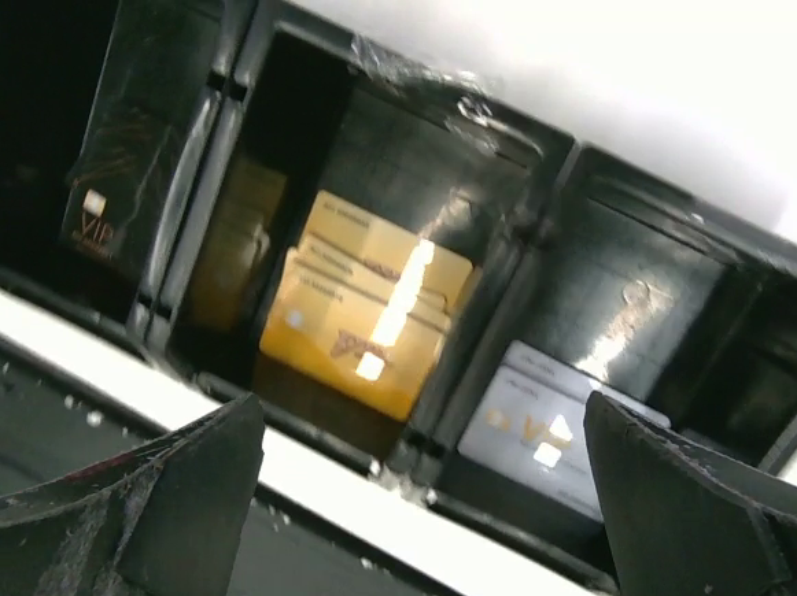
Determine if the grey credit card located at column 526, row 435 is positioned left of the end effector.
no
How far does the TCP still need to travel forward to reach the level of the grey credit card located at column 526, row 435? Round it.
0.06 meters
